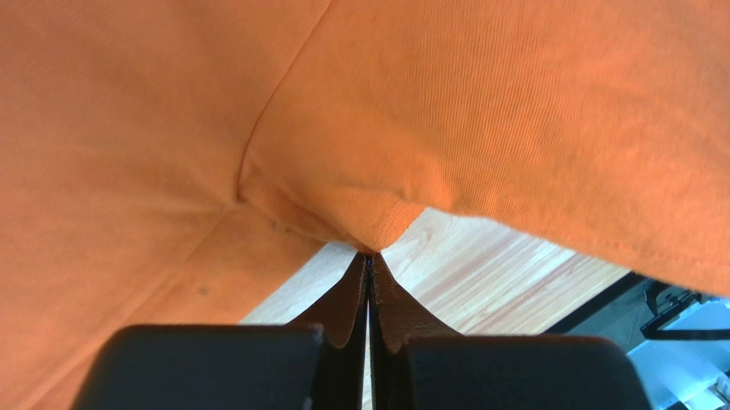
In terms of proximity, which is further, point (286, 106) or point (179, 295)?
point (179, 295)

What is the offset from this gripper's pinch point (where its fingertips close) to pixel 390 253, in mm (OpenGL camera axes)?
(9, -1, -12)

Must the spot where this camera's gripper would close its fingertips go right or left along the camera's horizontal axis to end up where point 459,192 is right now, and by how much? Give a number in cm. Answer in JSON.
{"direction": "right", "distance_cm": 2.9}

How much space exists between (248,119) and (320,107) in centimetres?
2.0

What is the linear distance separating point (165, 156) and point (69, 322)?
2.68 inches

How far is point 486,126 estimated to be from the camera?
4.10 inches

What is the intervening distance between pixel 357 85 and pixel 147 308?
103 millimetres

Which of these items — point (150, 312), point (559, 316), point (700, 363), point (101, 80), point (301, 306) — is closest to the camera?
point (101, 80)

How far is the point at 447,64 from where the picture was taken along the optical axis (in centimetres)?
9.7

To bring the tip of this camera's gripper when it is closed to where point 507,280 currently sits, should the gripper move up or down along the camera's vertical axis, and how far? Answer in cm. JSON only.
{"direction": "down", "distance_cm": 2.1}

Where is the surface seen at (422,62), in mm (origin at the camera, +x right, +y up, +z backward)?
(14, 39, -98)

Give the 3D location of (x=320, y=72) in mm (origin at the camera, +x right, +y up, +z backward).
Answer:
(-13, 37, -100)

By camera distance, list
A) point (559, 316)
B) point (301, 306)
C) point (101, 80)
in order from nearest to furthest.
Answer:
point (101, 80) < point (301, 306) < point (559, 316)

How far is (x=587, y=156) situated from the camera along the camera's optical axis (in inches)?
4.17

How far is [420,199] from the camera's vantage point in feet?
0.387

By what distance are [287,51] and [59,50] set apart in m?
0.048

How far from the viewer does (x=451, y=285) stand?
192 mm

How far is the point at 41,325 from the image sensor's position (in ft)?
0.376

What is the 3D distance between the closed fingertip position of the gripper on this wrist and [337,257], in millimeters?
13

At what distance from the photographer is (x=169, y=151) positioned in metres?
0.098

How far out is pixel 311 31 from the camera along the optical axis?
95 millimetres

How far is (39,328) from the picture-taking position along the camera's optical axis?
0.115 meters

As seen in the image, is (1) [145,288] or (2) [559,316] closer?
(1) [145,288]

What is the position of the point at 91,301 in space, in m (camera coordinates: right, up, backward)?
(-0.088, -0.029, -0.116)

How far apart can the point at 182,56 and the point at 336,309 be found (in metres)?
0.070

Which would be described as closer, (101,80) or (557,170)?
(101,80)

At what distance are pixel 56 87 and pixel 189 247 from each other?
0.055m
